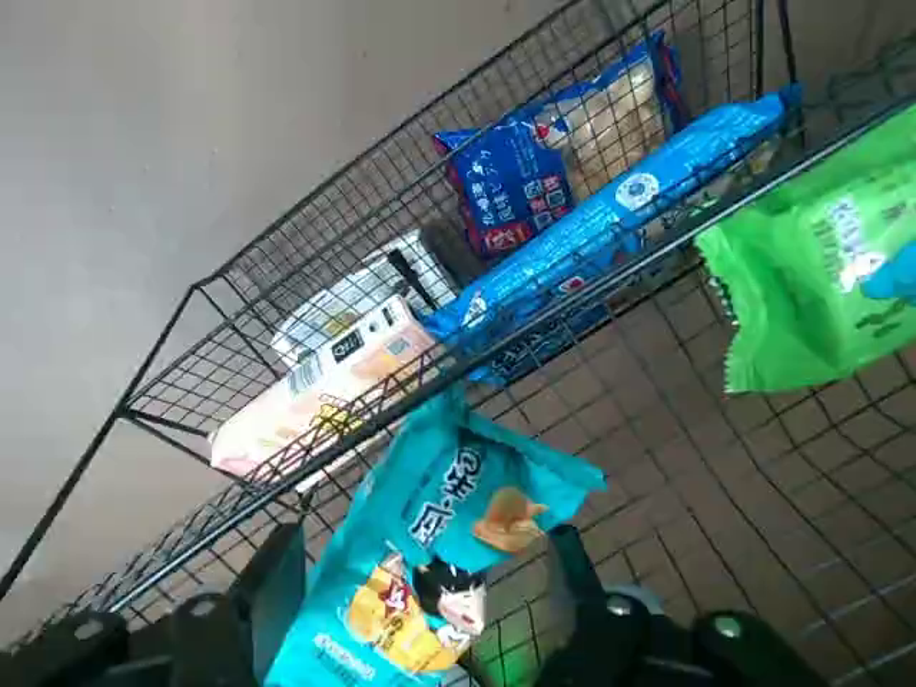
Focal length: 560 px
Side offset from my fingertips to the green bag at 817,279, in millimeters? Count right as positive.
89
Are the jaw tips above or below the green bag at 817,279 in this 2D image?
below
